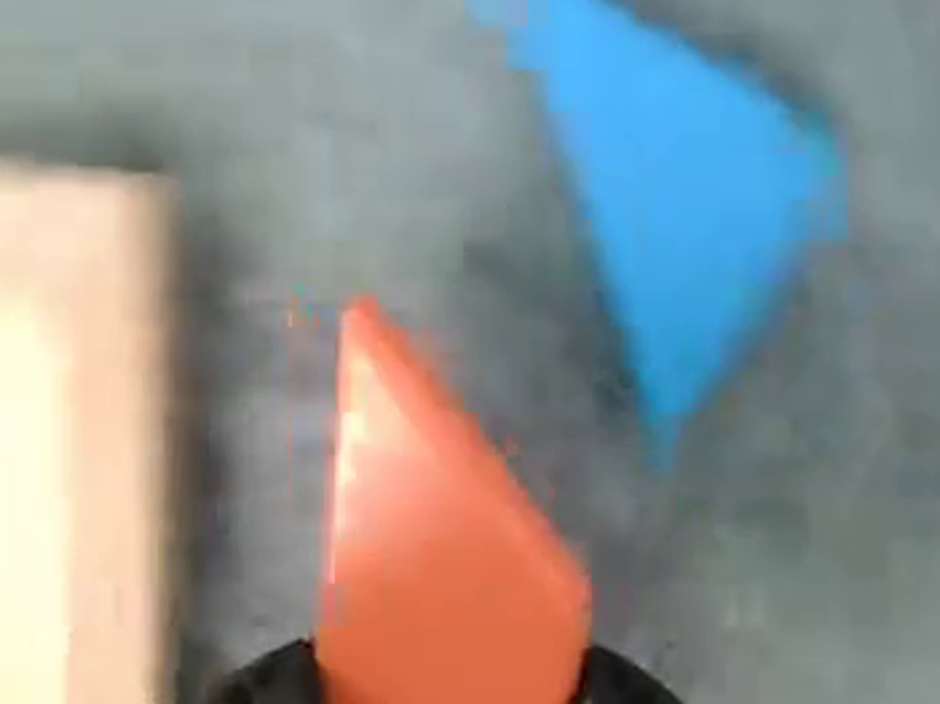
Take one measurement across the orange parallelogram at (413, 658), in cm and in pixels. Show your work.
Real size ≈ 2.6 cm
Opposite edges: (316, 650), (578, 672)
Apparent size = √((578 - 316)² + (672 - 650)²) = 263 px
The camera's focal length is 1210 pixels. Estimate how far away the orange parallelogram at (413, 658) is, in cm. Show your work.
Depth = focal length · real size / apparent size = 1210 · 2.6 / 263 = 12.0 cm
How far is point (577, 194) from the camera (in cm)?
12.7
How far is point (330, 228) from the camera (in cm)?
12.8
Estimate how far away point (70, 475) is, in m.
0.132
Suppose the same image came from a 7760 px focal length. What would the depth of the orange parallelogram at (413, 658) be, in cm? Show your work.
Depth = focal length · real size / apparent size = 7760 · 2.6 / 263 = 76.7 cm
